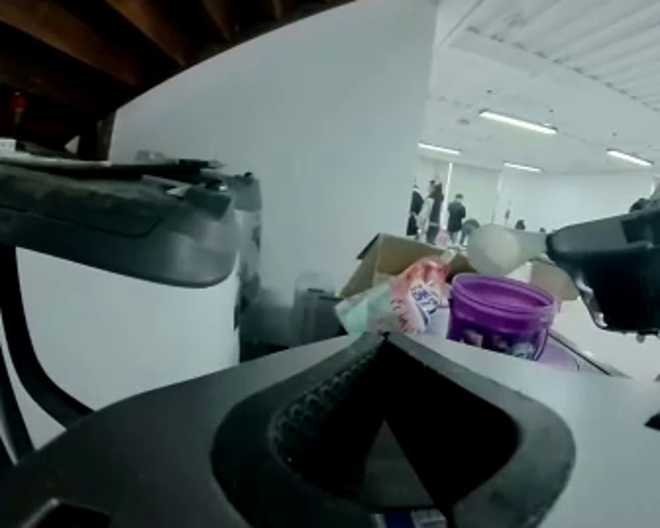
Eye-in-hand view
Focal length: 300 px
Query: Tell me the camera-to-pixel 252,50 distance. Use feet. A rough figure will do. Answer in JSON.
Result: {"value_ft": 4}
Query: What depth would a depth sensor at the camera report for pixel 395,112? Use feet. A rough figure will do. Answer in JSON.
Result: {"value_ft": 5}
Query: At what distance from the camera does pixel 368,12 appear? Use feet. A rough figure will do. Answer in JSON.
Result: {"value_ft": 4}
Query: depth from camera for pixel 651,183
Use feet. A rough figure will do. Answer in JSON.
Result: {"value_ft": 11}
